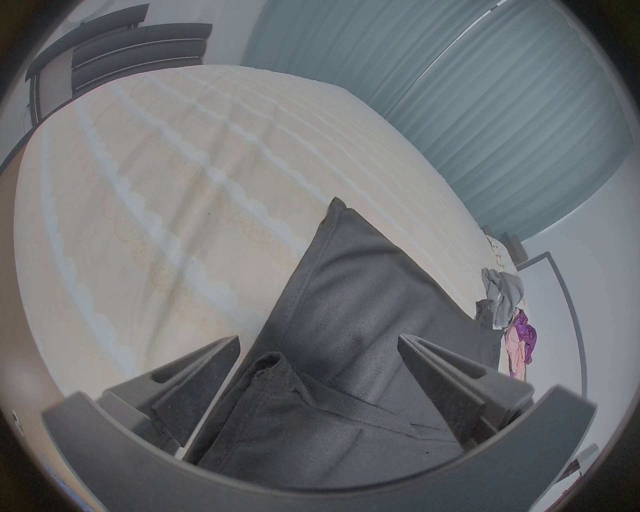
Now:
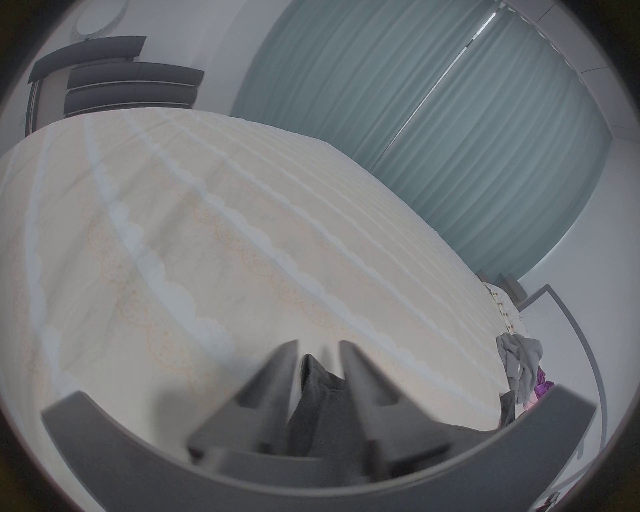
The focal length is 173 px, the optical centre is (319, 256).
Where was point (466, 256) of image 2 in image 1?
[473, 210]
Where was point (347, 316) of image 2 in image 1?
[355, 187]
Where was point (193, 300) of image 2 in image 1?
[287, 163]
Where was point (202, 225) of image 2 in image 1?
[281, 137]
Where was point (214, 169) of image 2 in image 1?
[273, 110]
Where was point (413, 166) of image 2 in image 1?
[428, 115]
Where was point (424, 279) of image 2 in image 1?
[413, 195]
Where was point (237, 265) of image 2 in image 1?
[302, 155]
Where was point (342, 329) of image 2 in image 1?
[352, 190]
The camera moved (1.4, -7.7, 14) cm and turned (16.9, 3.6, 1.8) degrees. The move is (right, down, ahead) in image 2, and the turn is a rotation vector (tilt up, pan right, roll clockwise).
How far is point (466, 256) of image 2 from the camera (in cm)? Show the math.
In image 1: (473, 210)
Lens distortion: too large to triangulate
Depth ≈ 121.3 cm
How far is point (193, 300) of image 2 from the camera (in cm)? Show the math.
In image 1: (287, 163)
Lens distortion: too large to triangulate
Depth ≈ 8.1 cm
